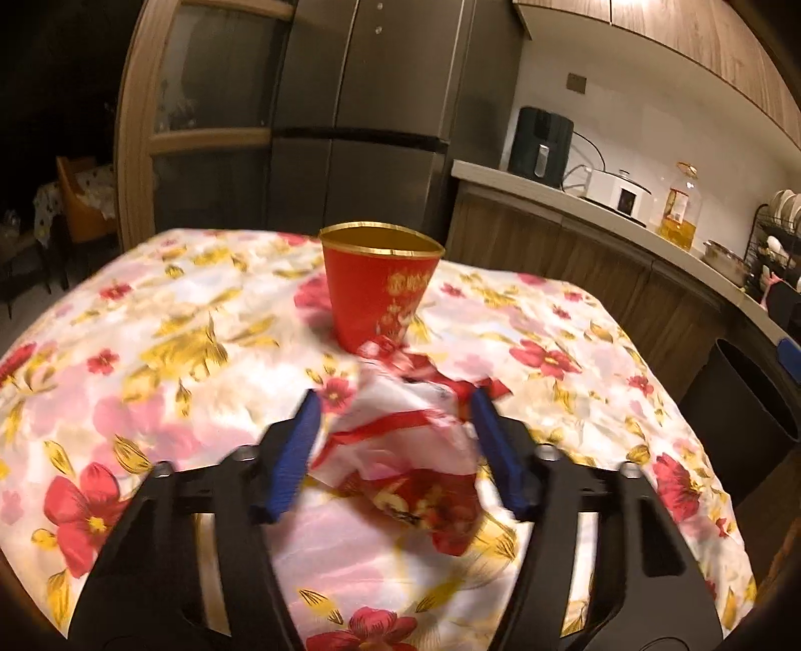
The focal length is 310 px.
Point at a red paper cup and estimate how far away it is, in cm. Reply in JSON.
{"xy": [380, 285], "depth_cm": 18.8}
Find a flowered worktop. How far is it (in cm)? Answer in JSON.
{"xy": [150, 350], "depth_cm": 16.7}
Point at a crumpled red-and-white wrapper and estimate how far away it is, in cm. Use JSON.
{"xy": [400, 450], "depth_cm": 10.1}
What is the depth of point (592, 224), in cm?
66.0
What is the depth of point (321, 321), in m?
0.24
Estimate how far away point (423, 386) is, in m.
0.11
